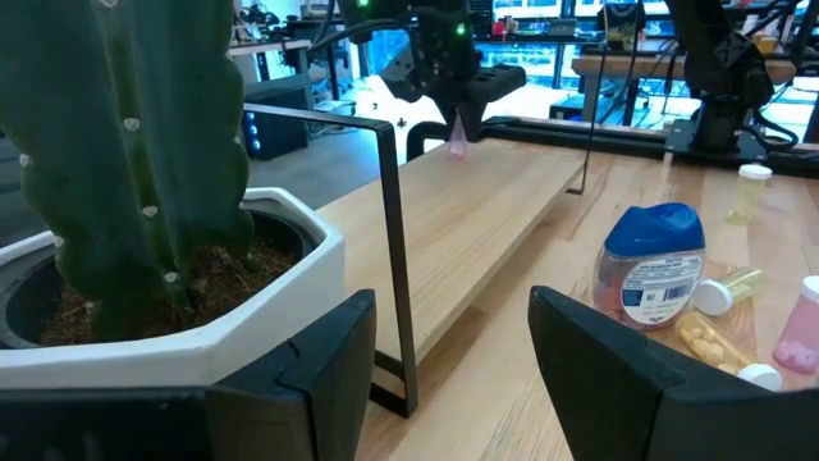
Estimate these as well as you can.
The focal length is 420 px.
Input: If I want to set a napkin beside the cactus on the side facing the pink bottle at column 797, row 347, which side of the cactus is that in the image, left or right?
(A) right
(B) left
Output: A
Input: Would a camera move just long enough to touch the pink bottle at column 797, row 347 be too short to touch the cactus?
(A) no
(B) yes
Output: A
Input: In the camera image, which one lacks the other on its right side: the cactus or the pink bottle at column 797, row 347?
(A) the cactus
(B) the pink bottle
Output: B
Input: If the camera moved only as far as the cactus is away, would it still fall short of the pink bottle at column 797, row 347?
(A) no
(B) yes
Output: B
